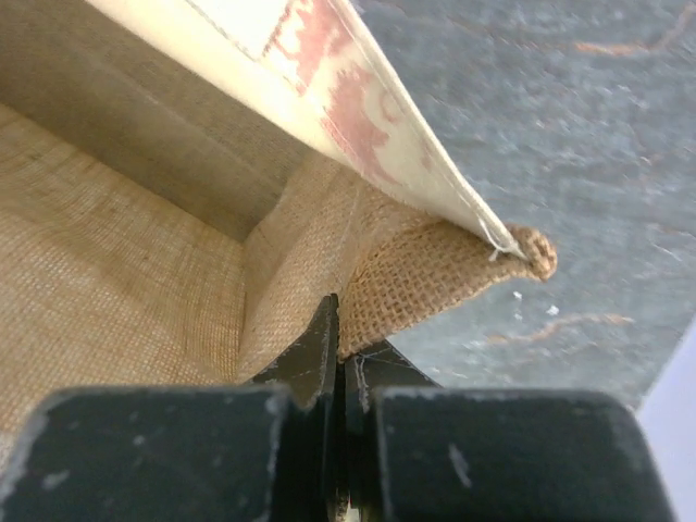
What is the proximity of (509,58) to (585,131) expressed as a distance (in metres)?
0.10

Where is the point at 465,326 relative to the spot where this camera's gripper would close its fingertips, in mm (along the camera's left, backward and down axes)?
(-116, -261, 45)

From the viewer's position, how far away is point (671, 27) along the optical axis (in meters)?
0.35

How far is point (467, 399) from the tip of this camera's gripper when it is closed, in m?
0.12

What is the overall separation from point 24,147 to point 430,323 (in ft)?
1.11

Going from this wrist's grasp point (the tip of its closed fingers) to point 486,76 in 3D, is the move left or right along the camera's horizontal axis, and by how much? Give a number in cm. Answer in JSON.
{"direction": "right", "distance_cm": 11.1}

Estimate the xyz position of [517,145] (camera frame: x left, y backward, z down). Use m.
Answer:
(-0.143, -0.358, -0.099)

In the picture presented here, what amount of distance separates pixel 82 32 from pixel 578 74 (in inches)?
14.45

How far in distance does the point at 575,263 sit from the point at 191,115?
0.36 metres

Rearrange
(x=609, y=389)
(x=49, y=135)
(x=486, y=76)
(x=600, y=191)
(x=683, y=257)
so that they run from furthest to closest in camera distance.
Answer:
(x=609, y=389) > (x=683, y=257) > (x=600, y=191) > (x=486, y=76) > (x=49, y=135)

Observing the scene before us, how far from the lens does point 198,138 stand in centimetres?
29.8

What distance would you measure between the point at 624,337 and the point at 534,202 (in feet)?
0.67

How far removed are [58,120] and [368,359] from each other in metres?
0.30

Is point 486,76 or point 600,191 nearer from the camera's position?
point 486,76

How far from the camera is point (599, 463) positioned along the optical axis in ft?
0.10

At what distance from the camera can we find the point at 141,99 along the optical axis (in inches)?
11.18

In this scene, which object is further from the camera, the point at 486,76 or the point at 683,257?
the point at 683,257

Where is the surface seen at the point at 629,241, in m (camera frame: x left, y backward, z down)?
(-0.277, -0.415, -0.020)

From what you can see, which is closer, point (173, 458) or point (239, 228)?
point (173, 458)

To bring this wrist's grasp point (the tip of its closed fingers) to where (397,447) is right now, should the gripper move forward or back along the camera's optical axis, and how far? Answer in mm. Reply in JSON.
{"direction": "back", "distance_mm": 116}

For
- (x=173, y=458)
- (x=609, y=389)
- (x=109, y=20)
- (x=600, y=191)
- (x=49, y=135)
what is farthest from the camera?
(x=609, y=389)

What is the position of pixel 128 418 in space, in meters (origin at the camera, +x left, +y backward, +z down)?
(0.017, -0.032, 0.012)

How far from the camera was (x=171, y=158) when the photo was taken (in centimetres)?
30.2

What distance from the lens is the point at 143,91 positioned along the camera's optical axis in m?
0.28

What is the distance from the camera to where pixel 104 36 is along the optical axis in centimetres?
26.7

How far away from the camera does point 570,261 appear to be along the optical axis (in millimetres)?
409

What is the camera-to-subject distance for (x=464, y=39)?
0.32 m
